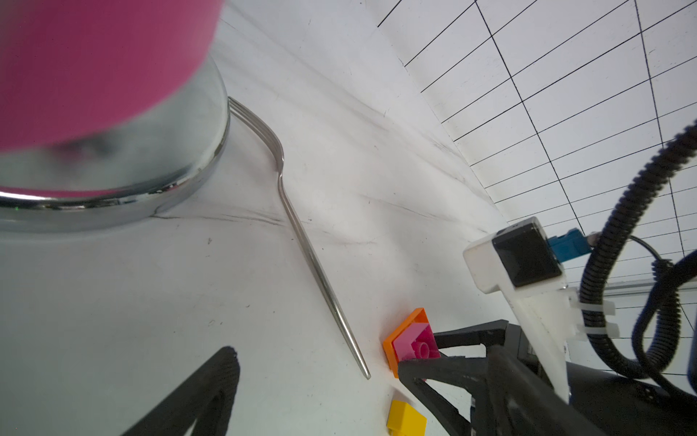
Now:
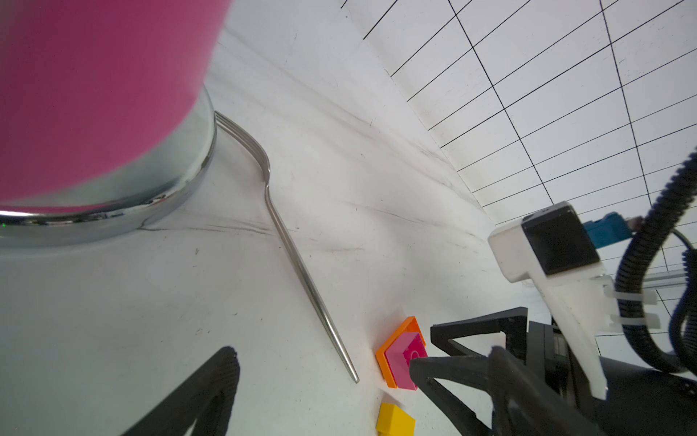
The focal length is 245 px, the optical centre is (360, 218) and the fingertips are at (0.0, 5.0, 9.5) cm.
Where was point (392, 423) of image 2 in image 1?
[404, 421]
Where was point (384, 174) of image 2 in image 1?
[397, 167]
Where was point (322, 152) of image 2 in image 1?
[335, 142]
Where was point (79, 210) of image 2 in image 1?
[91, 195]
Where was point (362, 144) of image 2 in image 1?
[376, 135]
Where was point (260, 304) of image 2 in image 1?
[272, 296]
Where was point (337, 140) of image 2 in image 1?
[351, 131]
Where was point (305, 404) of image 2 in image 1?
[317, 399]
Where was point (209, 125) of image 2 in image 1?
[222, 111]
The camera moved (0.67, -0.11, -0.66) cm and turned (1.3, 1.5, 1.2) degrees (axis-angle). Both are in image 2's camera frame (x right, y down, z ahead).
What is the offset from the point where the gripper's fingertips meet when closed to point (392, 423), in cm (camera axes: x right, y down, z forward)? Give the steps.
Same point in image 1: (404, 421)
Lens distortion: small, but non-square pixels can throw off triangulation
Depth ~ 19.8 cm
Right of the camera ~ 2.5 cm
Down from the camera ~ 15.5 cm
Offset = (right, down, depth) - fingertips = (2.5, 15.5, 19.8) - (0.0, 5.0, 9.5) = (2.5, 10.5, 10.3) cm
Is that point where the fingertips would close? no
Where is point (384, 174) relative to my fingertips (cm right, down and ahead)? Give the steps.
Same point in image 1: (397, 167)
Lens distortion: small
Without the rotation = (397, 167) rotated by (-1.3, -1.5, -1.2) degrees = (389, 172)
Parallax in x = 389 - 384 = 5 px, too small to triangulate
Depth ~ 34.0 cm
Right of the camera ~ 3.3 cm
Down from the camera ~ -5.7 cm
Offset = (right, down, depth) - fingertips = (3.3, -5.7, 34.0) - (0.0, 5.0, 9.5) = (3.3, -10.7, 24.5) cm
Is that point where the fingertips would close? no
